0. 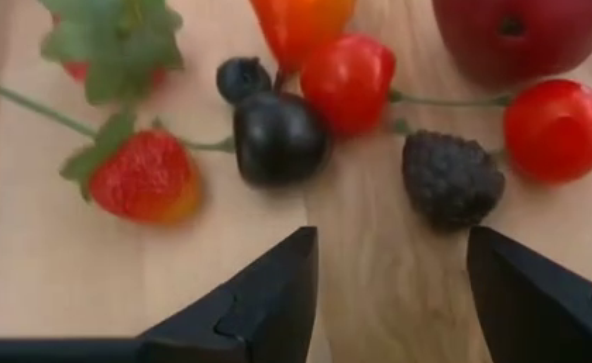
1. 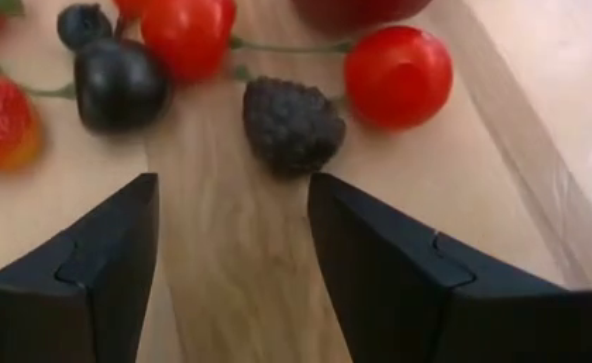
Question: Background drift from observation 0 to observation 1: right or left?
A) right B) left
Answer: B)

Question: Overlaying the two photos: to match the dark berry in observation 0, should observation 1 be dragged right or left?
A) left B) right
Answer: B)

